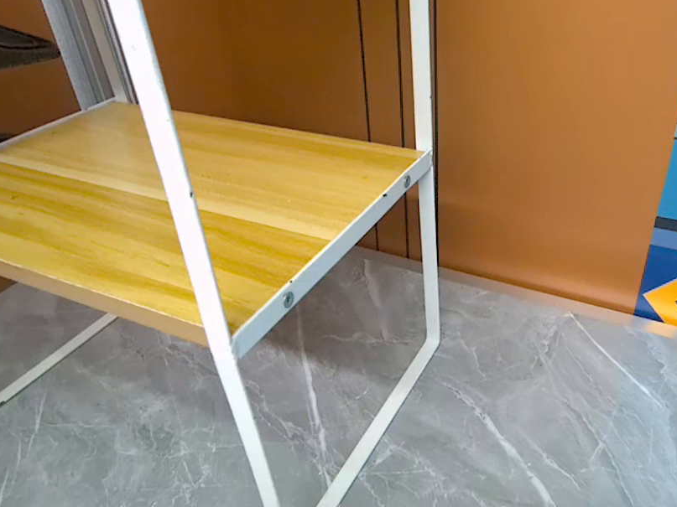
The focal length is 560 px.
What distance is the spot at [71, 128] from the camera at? Roughly 47.1 cm.
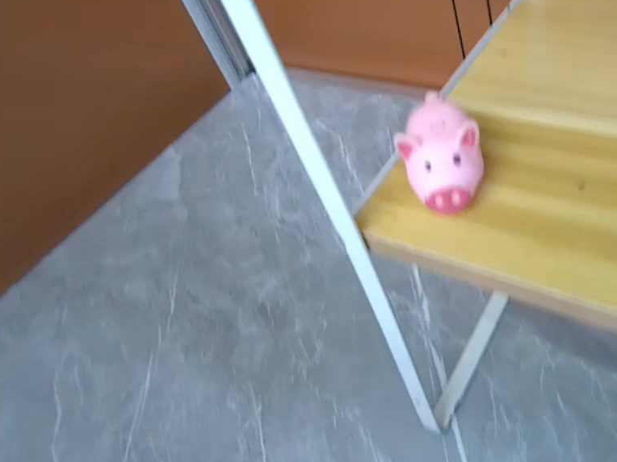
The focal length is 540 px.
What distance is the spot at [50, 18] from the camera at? Roughly 61.3 cm.
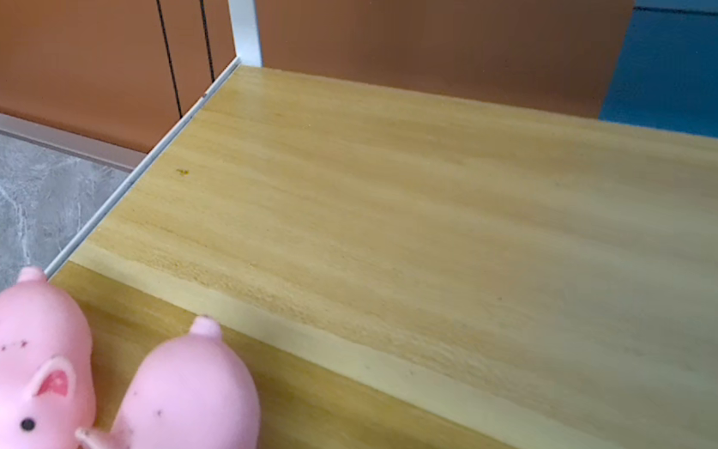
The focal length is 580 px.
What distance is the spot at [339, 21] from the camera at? Roughly 35.7 cm.
